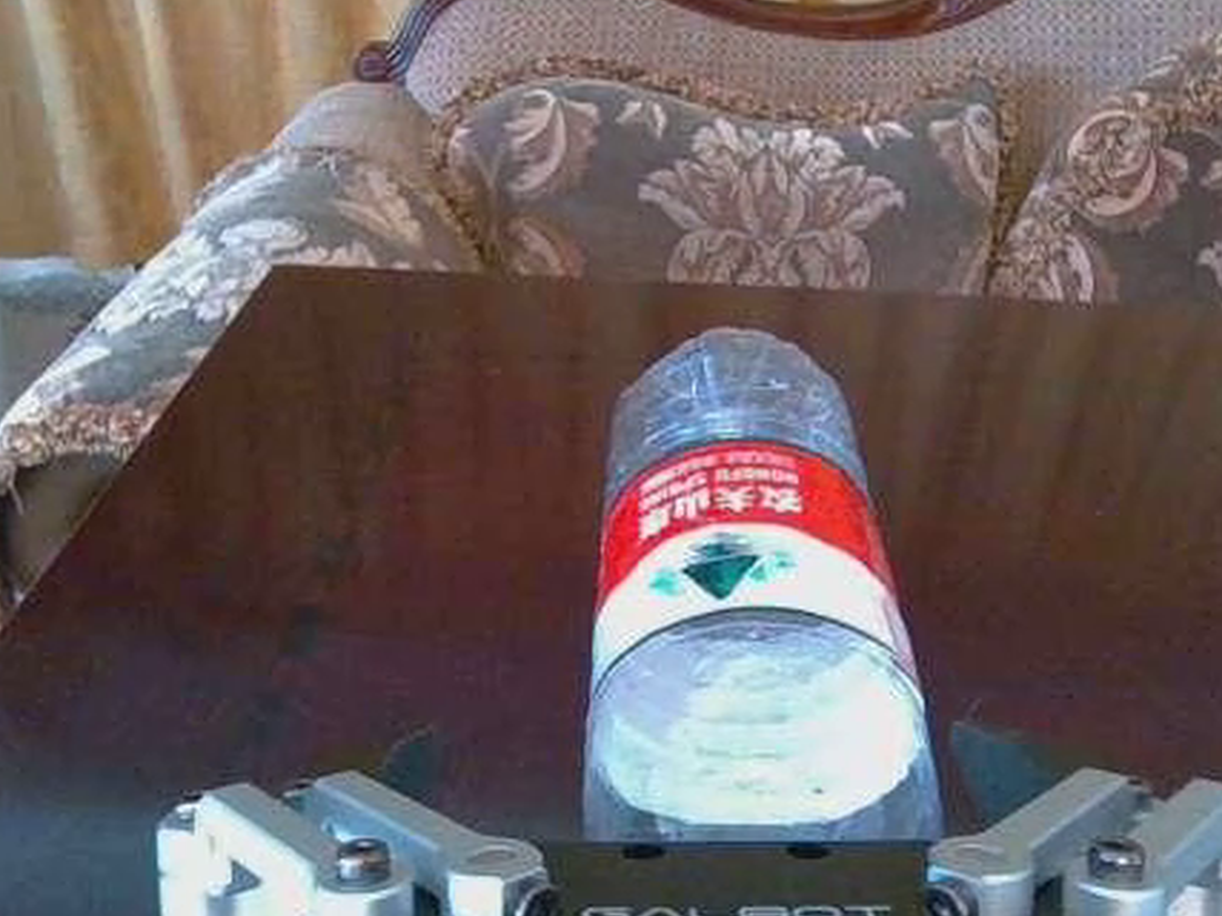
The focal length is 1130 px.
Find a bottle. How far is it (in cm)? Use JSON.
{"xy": [756, 711], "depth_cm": 20.5}
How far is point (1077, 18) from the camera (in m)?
1.478
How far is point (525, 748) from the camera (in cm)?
25.8
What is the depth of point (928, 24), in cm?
151.6
